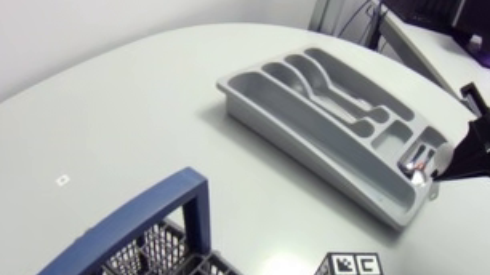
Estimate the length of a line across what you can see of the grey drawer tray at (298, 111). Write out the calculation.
Real span ≈ 35.8 cm
Opposite edges: (257, 67), (430, 188)
Span in the image = √((430 - 257)² + (188 - 67)²) = 211 px
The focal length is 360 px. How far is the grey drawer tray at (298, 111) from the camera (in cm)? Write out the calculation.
Distance = focal length × real span / span in the image = 360 × 35.8 / 211 = 61.1 cm
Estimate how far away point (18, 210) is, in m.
0.377
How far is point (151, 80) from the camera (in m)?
0.609
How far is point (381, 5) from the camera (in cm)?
127.5
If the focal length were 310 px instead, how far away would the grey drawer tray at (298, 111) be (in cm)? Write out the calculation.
Distance = focal length × real span / span in the image = 310 × 35.8 / 211 = 52.6 cm
